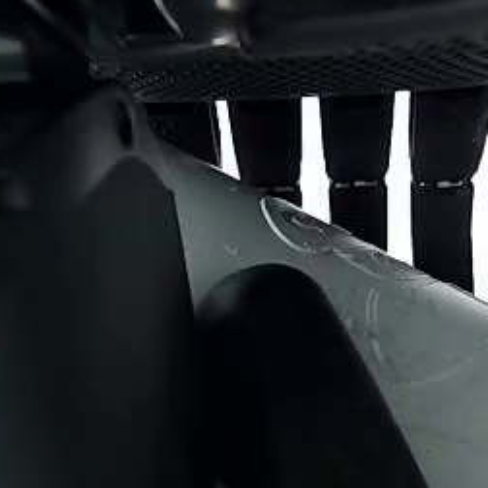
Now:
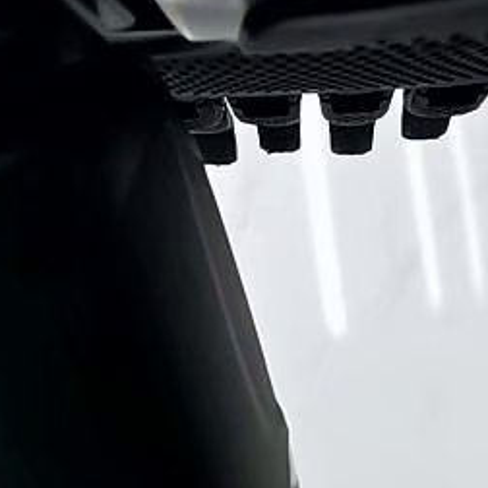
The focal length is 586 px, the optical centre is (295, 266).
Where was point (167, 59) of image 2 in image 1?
on the gripper
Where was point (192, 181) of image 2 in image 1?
on the gripper
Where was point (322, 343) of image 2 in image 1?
hidden
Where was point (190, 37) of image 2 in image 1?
on the gripper
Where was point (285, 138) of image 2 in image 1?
on the gripper
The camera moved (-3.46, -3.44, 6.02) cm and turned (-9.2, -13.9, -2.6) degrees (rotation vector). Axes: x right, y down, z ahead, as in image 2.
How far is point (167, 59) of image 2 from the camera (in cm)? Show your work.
In image 1: it moves with the camera, so can't triangulate
Depth by eye ≈ 6.8 cm
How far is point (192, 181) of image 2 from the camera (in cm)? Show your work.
In image 1: it moves with the camera, so can't triangulate
Depth by eye ≈ 6.4 cm
